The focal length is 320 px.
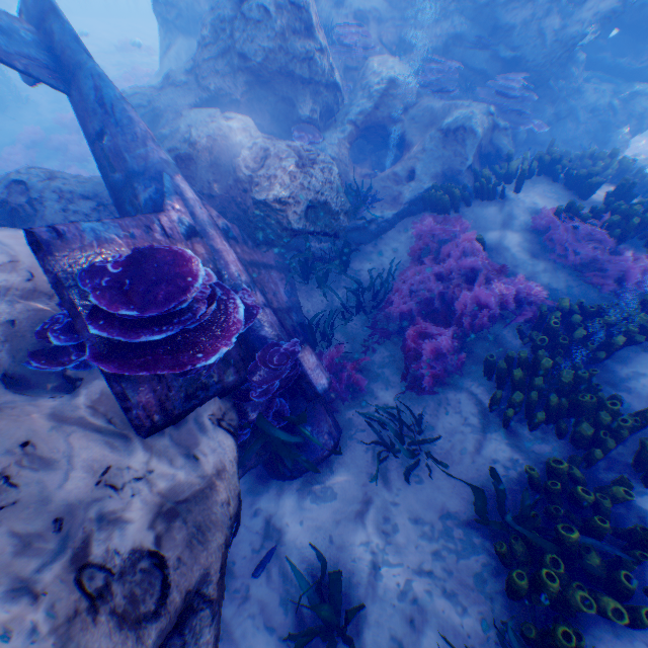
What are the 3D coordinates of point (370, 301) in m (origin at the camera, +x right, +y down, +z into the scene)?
(1.06, -0.53, 7.48)

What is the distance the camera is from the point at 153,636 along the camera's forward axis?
230 cm

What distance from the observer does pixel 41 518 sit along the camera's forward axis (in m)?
2.42

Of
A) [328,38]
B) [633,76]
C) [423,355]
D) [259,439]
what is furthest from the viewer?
[633,76]

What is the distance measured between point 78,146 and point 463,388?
63.6 feet

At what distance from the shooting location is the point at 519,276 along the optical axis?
20.0 feet

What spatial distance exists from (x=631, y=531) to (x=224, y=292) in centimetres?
541

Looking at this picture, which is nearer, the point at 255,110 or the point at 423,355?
the point at 423,355

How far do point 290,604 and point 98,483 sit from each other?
9.40 ft

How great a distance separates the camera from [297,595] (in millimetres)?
4086

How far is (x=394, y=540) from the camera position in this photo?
4.21 m

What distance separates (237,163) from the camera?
5.99 m

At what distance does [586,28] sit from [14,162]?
2115cm

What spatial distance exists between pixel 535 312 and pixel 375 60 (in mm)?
8104

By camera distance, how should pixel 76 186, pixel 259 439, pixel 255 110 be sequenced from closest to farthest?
pixel 259 439
pixel 76 186
pixel 255 110

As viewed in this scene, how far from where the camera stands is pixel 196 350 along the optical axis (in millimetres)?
3664

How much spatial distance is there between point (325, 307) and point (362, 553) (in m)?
4.80

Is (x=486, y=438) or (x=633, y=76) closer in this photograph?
(x=486, y=438)

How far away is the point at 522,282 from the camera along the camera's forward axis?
6.09 meters

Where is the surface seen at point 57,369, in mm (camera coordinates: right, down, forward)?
(-3155, 533, 3832)

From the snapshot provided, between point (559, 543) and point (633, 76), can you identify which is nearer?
point (559, 543)

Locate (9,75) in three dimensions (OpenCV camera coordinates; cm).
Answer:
(-1756, -1388, 1809)

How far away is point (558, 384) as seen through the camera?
4.51 meters
